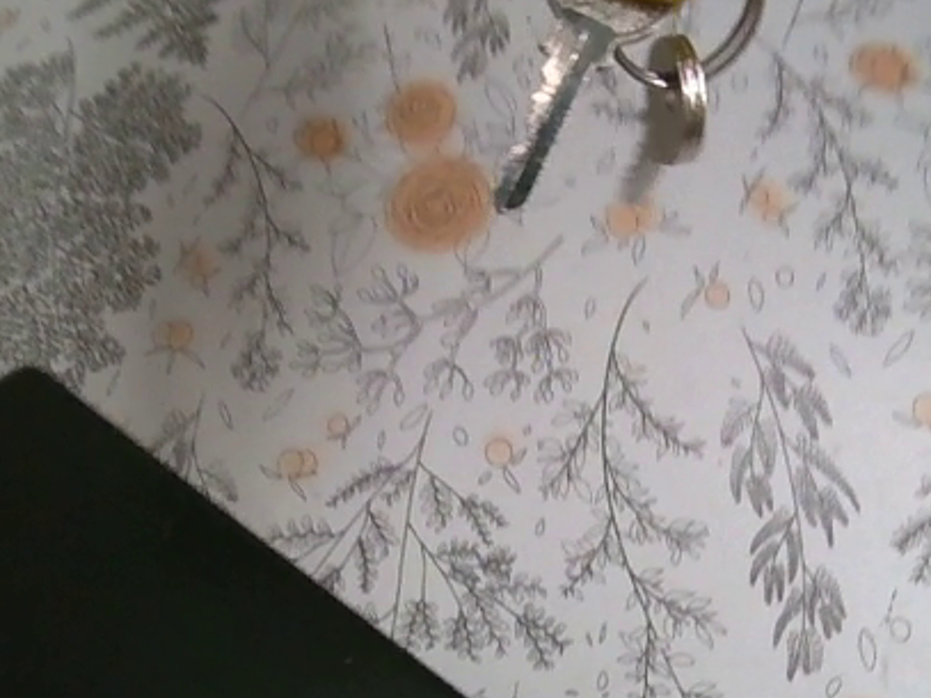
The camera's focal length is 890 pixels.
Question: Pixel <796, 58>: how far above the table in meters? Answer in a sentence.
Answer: It's 0.000 metres up.

